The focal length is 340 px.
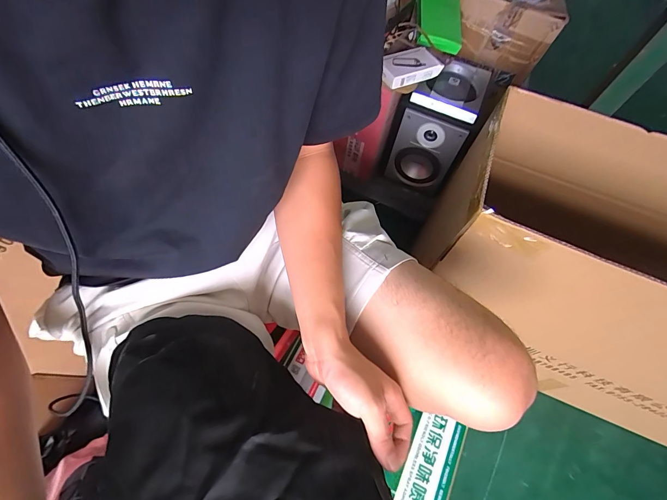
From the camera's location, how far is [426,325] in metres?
0.357

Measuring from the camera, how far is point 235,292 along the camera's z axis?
0.458m

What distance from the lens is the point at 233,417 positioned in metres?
0.309

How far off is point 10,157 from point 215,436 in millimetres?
260

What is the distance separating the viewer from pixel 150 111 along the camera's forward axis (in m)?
0.252

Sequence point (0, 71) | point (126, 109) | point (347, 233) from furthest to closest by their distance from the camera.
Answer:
1. point (347, 233)
2. point (126, 109)
3. point (0, 71)

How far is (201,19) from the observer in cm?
21.6

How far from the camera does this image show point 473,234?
49.1 cm

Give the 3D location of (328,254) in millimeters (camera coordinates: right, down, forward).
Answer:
(-5, 5, 377)

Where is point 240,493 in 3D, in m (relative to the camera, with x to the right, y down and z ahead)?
(-0.076, 0.198, 0.274)

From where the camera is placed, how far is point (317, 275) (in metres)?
0.372

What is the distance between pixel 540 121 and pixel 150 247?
4.279ft

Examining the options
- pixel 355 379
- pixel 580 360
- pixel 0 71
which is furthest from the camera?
pixel 580 360

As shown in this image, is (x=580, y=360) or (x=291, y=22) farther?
(x=580, y=360)

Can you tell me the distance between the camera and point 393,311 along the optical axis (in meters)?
0.377

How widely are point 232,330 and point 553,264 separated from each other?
1.485ft

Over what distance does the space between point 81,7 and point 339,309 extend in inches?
11.75

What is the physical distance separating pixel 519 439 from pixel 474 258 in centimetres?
55.1

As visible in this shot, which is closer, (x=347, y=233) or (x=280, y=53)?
(x=280, y=53)

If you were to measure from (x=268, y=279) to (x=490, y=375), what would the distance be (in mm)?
296

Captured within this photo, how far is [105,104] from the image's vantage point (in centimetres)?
23.9

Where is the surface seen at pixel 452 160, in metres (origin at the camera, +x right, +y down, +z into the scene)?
(0.286, -0.214, 0.809)

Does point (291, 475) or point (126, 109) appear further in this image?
point (291, 475)
